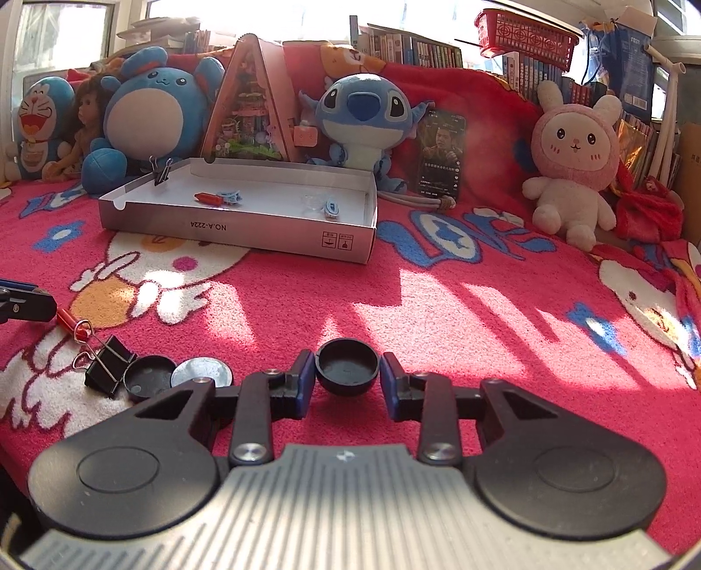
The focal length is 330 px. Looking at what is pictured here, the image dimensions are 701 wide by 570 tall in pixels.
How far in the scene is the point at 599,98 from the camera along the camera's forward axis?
0.429m

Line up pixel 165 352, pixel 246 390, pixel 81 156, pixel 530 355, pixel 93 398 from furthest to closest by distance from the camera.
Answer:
pixel 81 156 → pixel 530 355 → pixel 165 352 → pixel 93 398 → pixel 246 390

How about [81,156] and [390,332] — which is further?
[81,156]

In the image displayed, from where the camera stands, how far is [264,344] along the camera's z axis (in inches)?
7.69

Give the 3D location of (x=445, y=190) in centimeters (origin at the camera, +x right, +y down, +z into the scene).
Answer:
(16.7, -15.2, 52.3)

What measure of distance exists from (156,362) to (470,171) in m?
0.541

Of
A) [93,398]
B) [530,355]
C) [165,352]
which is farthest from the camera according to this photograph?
[530,355]

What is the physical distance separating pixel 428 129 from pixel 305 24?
47.3cm

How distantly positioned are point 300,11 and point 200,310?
813 millimetres

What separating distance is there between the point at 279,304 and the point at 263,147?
0.349 metres

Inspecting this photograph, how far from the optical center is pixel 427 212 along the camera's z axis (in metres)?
0.444

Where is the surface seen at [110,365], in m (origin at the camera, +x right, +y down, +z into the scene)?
(-0.132, 0.048, 0.143)

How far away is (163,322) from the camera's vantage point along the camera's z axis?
0.637ft

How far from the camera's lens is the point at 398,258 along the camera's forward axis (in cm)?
31.0

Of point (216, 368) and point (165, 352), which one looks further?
point (165, 352)

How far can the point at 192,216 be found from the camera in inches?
10.89

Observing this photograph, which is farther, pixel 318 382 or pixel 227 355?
pixel 227 355

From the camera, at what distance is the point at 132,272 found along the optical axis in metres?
0.233

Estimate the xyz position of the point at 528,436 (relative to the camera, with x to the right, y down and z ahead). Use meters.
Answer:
(0.039, 0.033, 0.056)

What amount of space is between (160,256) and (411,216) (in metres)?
0.300

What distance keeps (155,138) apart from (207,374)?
0.468 meters

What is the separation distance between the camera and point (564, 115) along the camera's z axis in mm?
400

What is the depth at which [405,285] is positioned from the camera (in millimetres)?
271
